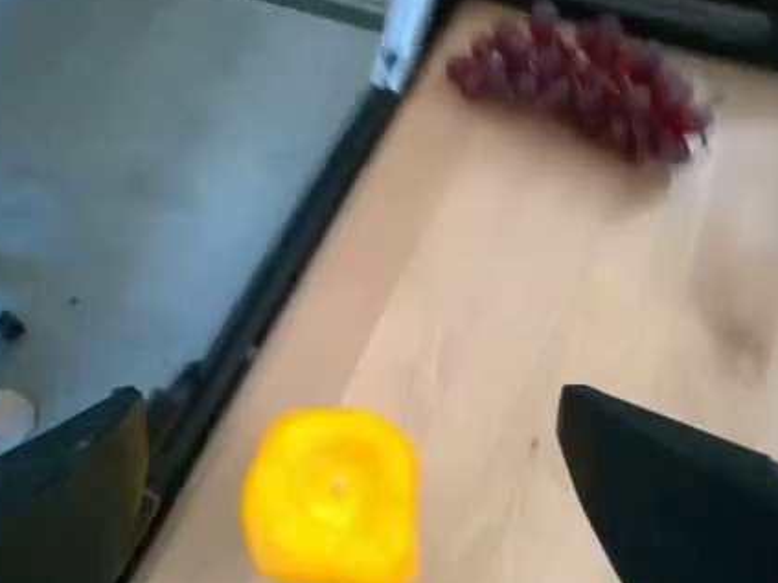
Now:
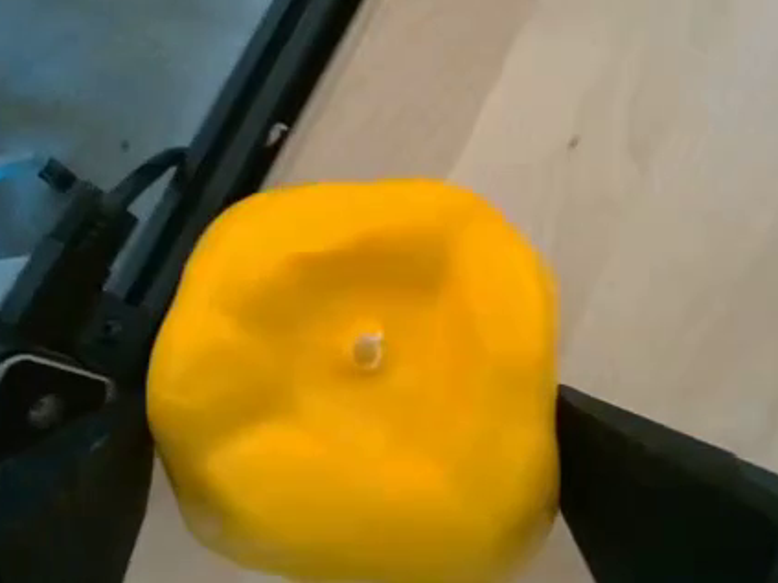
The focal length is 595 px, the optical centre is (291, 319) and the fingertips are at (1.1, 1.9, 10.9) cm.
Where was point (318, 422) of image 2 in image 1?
[318, 516]
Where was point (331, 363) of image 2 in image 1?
[323, 491]
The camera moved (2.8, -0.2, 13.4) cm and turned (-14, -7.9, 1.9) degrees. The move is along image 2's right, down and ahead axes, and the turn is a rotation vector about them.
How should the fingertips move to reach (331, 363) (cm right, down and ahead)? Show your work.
Same point in image 1: (323, 491)
Lens distortion: too large to triangulate
Depth ≈ 8.9 cm
Right of the camera = (x - centre x) · depth / focal length = (331 - 291) · 8.9 / 595 = 0.6 cm
Down from the camera = (y - centre y) · depth / focal length = (363 - 319) · 8.9 / 595 = 0.7 cm
Offset = (right, down, depth) - fingertips = (0.6, 0.7, 8.9) - (1.1, 1.9, 10.9) = (-0.5, -1.2, -2.0) cm
Is that point where the fingertips would close? no
